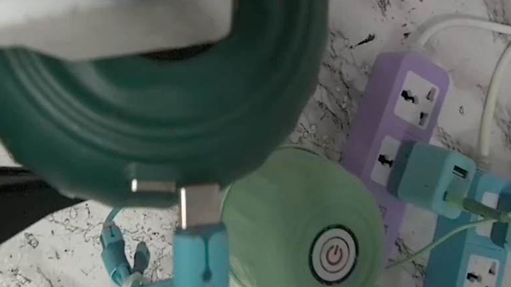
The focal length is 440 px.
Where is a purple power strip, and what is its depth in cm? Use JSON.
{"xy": [406, 88], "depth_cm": 34.2}
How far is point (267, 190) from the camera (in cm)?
23.9
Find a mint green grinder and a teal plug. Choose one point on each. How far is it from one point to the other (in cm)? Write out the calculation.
Mint green grinder: pixel (300, 209), depth ≈ 22.4 cm
Teal plug: pixel (433, 173), depth ≈ 30.1 cm
Offset across the image ≈ 10.7 cm
Depth offset = 30.1 - 22.4 = 7.7 cm
Distance = √(offset across the image² + depth offset²) = √(10.7² + 7.7²) = 13.2 cm
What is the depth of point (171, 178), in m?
0.086
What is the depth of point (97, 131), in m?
0.081
